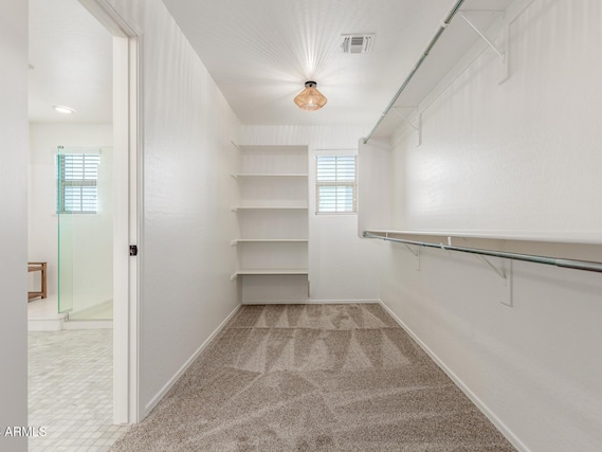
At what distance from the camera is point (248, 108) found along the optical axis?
3721 millimetres

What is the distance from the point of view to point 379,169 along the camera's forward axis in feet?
11.8

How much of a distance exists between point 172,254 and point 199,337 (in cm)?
90

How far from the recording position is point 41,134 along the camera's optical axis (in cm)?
425

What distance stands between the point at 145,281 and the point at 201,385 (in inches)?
34.7

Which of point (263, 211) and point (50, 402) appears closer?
point (50, 402)

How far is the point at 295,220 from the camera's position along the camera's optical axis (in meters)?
4.40

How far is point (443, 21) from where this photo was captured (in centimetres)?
135

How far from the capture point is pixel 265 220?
14.4ft

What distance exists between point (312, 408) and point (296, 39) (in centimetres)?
259

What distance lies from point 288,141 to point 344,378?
3213 millimetres

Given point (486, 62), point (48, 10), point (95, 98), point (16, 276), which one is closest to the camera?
point (16, 276)

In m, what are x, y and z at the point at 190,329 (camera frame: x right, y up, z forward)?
(-0.87, -0.82, 2.42)

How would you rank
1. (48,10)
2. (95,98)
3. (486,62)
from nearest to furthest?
(486,62), (48,10), (95,98)

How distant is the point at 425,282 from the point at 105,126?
14.8 feet

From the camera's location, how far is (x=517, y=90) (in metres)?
1.43

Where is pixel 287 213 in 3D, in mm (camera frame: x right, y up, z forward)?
(-192, 185, 4399)

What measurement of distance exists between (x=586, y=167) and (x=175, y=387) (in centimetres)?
251

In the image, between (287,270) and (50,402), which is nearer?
(50,402)

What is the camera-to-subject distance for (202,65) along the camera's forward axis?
8.79 feet

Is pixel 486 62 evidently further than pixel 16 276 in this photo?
Yes

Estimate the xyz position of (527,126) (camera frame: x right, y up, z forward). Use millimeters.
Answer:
(1049, 460, 1363)

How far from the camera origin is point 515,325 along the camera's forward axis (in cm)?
145
